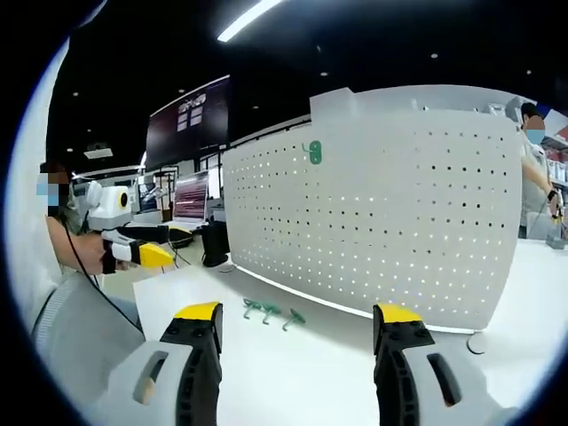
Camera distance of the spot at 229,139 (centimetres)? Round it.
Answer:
Around 65 cm
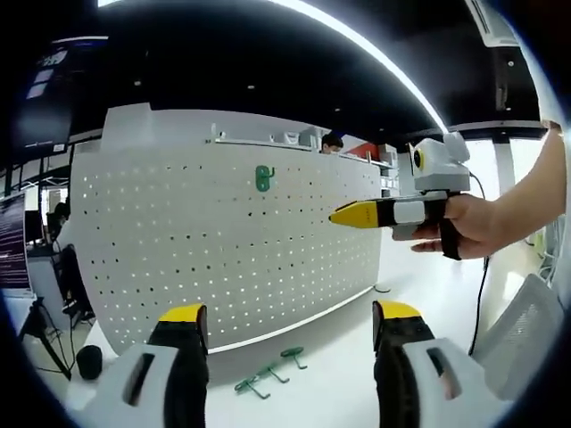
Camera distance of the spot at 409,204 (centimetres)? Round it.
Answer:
Around 16 cm
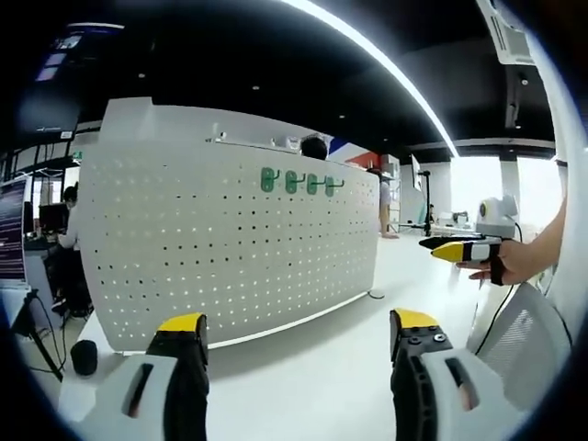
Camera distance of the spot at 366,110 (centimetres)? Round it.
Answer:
Around 279 cm
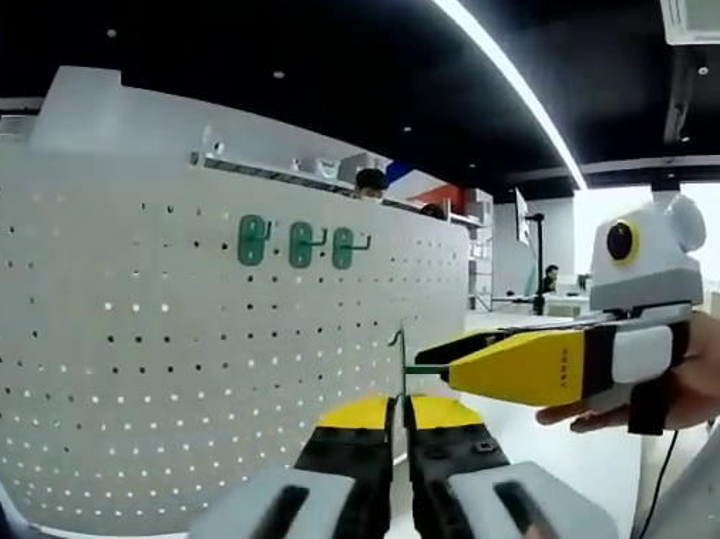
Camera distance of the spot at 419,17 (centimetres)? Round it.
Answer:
Around 160 cm
